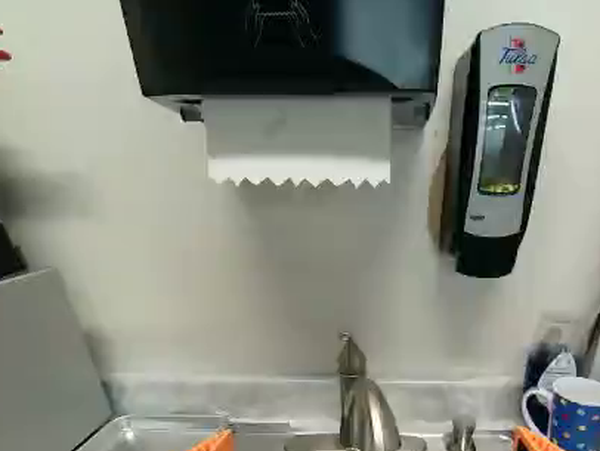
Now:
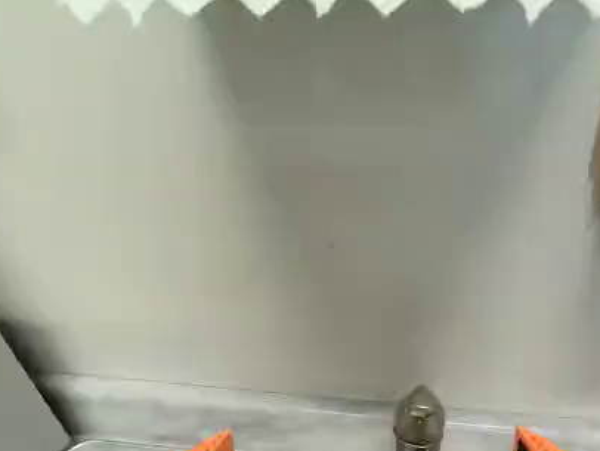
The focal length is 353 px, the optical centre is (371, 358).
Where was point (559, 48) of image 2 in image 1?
[402, 176]
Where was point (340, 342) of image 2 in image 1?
[305, 331]
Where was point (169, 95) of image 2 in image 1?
[209, 194]
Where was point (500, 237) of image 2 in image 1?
[390, 264]
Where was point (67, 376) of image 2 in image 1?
[110, 371]
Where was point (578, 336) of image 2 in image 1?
[443, 318]
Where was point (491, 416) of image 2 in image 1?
[403, 375]
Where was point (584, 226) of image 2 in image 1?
[431, 257]
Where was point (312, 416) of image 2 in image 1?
[288, 384]
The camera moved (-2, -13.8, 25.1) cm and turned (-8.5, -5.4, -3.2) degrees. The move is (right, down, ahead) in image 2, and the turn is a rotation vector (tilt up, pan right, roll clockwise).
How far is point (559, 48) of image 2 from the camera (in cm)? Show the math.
In image 1: (402, 176)
Lens distortion: too large to triangulate
Estimated depth ≈ 25.2 cm
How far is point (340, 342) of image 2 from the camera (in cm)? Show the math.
In image 1: (305, 331)
Lens distortion: small
Corrected for the turn = (305, 331) rotated by (8.5, 5.4, 3.2) degrees = (341, 275)
Shift in y = 275 - 342 = -67 px
Pixels from centre = 275 - 358 = -83 px
Depth = (focal length × move down - pixels from centre × move ahead) / shift = (353 × (-13.8) - (-83) × 25.1) / (-67) = (-4871.4 - (-2083.3)) / (-67) = -2788.1 / (-67) = 41.6 cm
